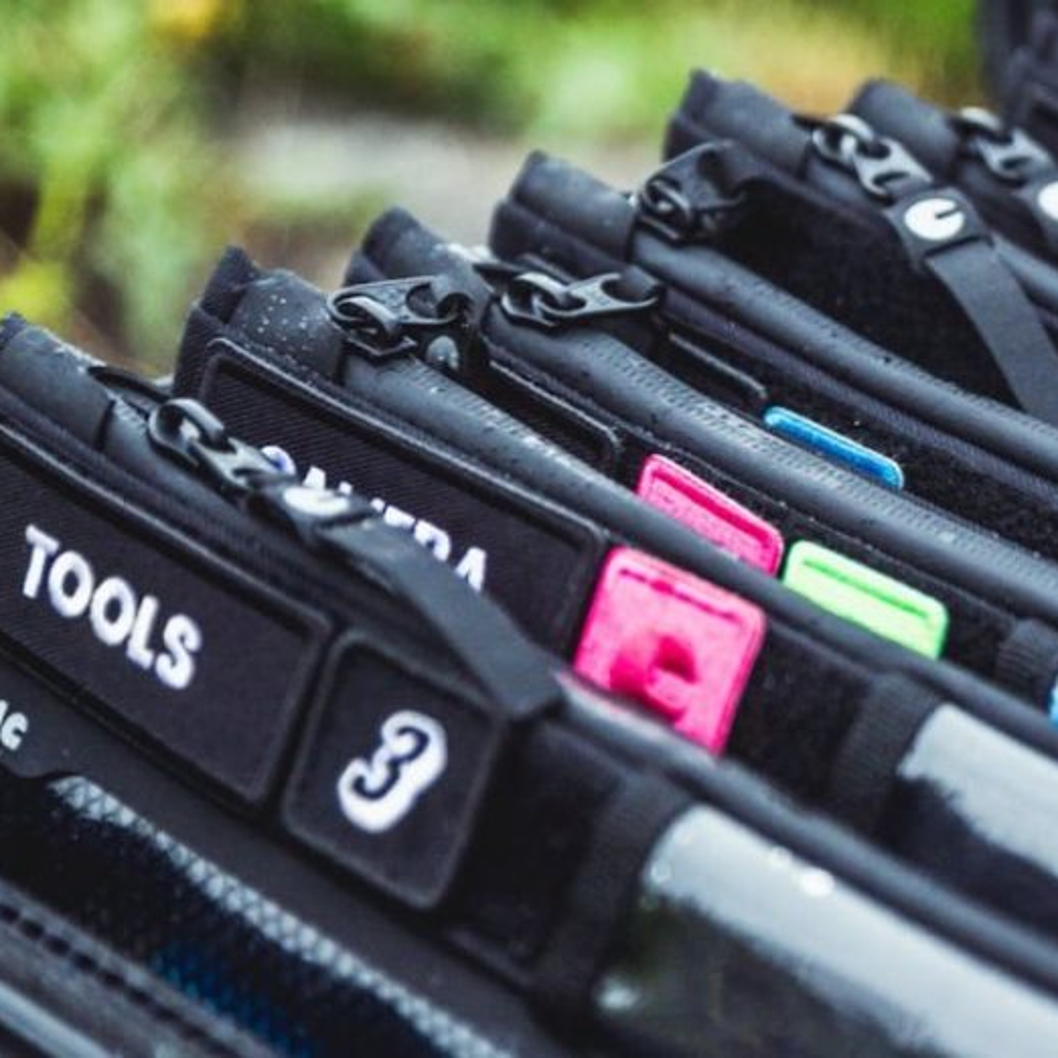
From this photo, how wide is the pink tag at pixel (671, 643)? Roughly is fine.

30mm.

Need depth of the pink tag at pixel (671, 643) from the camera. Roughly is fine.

641mm.

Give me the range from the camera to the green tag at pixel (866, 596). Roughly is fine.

658mm.

